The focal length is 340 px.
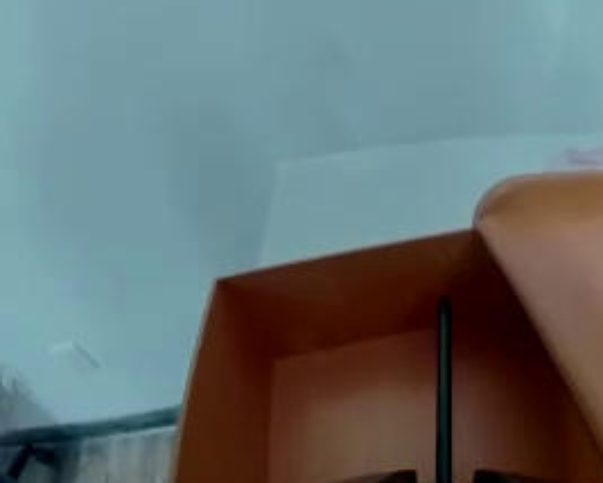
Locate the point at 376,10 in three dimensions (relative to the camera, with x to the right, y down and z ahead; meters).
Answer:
(0.065, -0.274, 0.373)

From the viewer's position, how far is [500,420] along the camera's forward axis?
0.110 metres

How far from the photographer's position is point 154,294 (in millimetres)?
771

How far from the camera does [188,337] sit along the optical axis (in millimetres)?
843

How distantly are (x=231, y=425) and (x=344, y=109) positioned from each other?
42.2 centimetres

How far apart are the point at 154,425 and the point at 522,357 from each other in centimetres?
121.0

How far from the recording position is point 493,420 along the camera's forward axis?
111mm

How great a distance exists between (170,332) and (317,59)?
69.2 cm

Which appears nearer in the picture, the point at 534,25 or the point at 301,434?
the point at 301,434

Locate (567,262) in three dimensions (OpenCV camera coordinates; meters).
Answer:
(0.085, 0.004, 0.087)

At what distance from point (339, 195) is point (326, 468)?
0.740 feet

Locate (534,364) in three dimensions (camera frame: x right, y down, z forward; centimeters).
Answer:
(10.3, 5.5, 12.1)

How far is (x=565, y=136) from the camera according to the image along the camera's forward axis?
0.330 metres

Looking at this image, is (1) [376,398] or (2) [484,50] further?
(2) [484,50]

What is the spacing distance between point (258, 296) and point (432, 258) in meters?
0.075

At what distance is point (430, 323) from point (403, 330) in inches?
0.55

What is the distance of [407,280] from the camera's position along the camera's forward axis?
14.0 centimetres

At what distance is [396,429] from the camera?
12.3 centimetres

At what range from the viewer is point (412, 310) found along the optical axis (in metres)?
0.149

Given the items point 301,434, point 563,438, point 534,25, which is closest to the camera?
point 563,438

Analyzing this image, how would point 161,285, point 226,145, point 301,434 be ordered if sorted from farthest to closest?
point 161,285 > point 226,145 > point 301,434

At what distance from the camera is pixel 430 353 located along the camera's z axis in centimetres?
14.4
